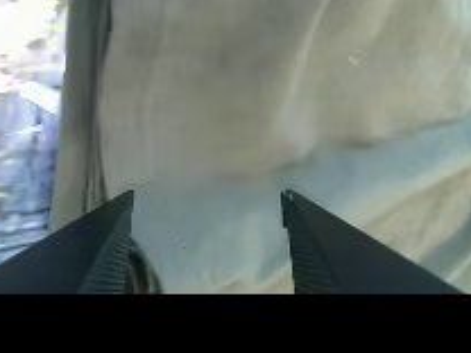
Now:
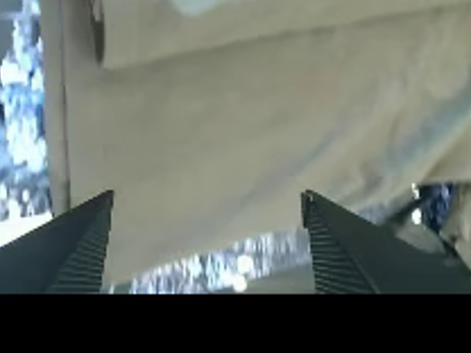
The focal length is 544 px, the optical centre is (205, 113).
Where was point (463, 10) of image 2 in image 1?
out of view
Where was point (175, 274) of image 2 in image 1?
out of view
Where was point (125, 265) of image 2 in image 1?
out of view
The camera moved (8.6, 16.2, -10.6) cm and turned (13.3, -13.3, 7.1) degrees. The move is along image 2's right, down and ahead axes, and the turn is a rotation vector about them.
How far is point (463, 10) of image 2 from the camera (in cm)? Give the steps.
Match in image 1: out of view, so can't triangulate
Depth by eye ~ 41.6 cm
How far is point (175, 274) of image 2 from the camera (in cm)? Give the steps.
Match in image 1: out of view, so can't triangulate
Depth by eye ~ 37.4 cm
